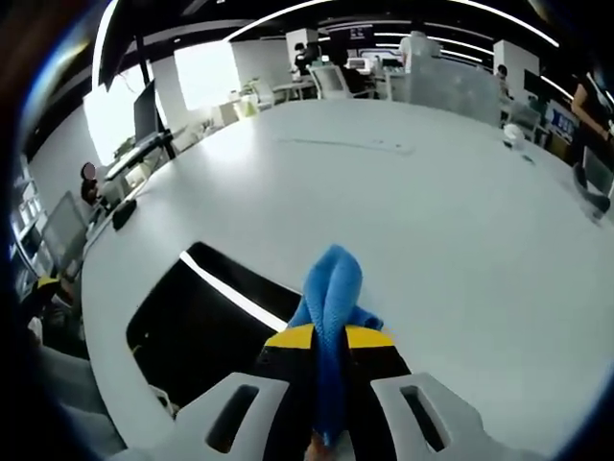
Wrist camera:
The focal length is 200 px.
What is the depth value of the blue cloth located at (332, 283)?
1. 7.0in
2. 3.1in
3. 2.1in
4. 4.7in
4
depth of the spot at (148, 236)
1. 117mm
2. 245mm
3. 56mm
2
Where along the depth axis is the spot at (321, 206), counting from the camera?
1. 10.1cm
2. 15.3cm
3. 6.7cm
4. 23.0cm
4
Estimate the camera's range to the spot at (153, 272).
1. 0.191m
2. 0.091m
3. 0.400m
1
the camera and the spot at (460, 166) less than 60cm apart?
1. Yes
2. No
1
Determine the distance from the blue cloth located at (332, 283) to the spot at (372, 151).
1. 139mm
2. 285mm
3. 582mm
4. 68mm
2
